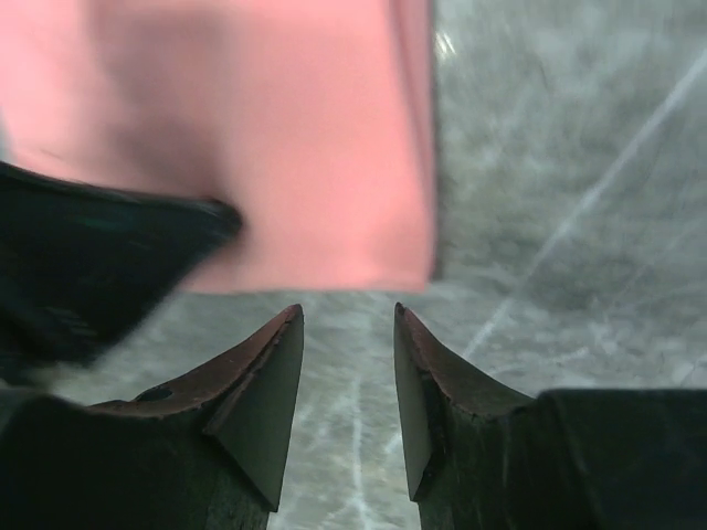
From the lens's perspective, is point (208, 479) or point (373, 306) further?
point (373, 306)

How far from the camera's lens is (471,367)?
9.2 cm

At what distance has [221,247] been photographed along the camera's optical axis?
0.214 m

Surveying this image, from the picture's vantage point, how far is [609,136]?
0.156 m

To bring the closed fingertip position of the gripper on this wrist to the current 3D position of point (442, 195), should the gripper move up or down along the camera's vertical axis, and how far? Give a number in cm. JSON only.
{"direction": "up", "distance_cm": 4.6}

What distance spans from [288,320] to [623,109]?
0.449ft

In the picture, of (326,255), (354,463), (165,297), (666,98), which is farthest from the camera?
(354,463)

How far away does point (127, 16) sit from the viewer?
0.193 meters

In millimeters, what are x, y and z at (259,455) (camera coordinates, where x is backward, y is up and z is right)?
(-89, -40, -21)

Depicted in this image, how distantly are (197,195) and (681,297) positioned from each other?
21.5 cm

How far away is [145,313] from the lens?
0.165 m

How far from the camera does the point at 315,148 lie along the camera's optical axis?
0.184m

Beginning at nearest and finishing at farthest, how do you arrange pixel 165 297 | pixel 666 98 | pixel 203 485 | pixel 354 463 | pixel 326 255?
pixel 203 485, pixel 666 98, pixel 165 297, pixel 326 255, pixel 354 463

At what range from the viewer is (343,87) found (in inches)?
6.80

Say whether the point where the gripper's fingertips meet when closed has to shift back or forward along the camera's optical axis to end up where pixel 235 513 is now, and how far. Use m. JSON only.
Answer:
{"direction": "back", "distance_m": 0.072}

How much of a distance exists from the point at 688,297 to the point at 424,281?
10.2 cm

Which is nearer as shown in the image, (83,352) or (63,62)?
(83,352)

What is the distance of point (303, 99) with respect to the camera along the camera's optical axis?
0.587ft

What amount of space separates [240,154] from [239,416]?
0.477 feet

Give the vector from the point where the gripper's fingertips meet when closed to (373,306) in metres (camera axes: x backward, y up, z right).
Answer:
(-0.062, -0.003, 0.011)

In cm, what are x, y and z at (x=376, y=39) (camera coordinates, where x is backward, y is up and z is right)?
(-16.4, 8.5, 0.5)

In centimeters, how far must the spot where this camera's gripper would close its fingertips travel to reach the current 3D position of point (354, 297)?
6.4

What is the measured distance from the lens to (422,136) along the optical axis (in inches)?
6.88

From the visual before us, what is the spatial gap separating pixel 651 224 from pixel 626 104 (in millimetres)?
45

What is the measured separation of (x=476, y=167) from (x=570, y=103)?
0.131ft

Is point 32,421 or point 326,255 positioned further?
point 326,255

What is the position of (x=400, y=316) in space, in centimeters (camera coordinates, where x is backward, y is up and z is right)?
(-13.2, -1.6, 1.2)
